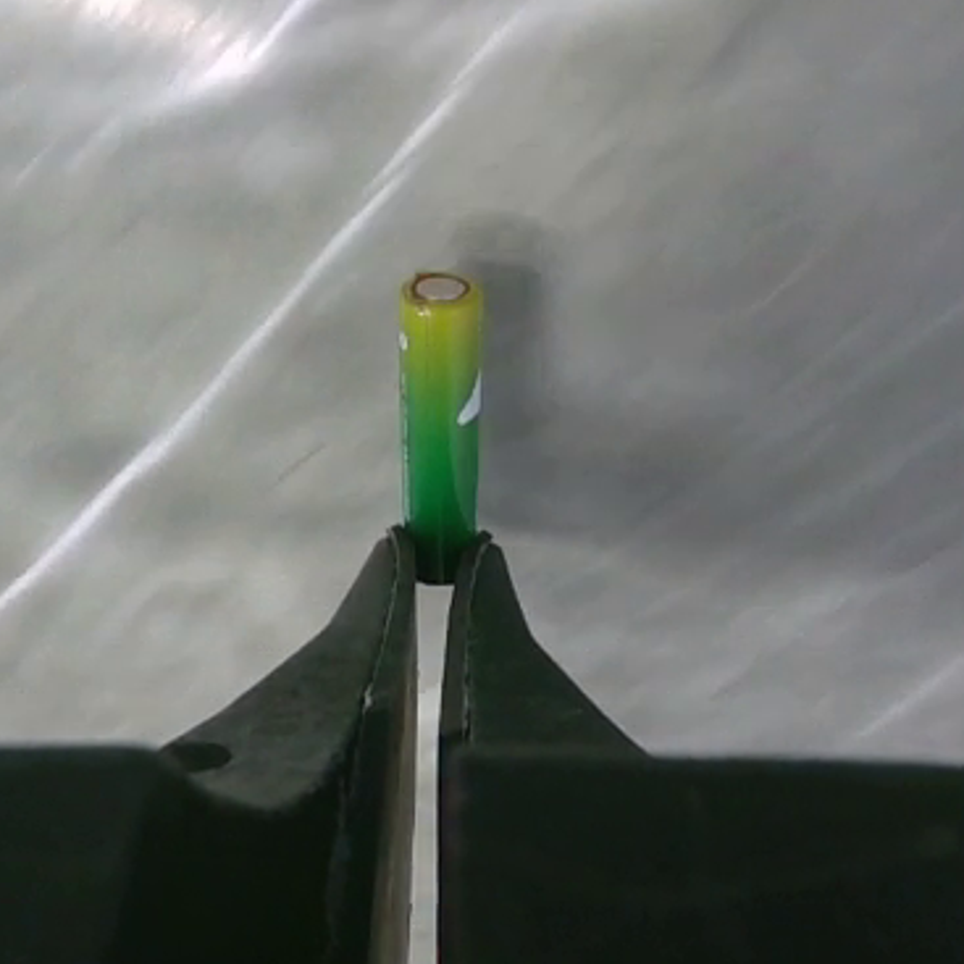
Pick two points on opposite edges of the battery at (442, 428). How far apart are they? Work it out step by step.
Actual span ≈ 1.0 cm
Edge pixels: (400, 428), (479, 428)
Span in the image = 479 - 400 = 79 px
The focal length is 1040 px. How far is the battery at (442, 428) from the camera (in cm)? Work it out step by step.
Distance from the camera = focal length × actual span / span in the image = 1040 × 1.0 / 79 = 13.2 cm
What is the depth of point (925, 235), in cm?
12.6
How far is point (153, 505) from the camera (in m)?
0.17
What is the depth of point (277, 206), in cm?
13.3
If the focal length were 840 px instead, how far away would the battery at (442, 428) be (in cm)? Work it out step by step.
Distance from the camera = focal length × actual span / span in the image = 840 × 1.0 / 79 = 10.6 cm
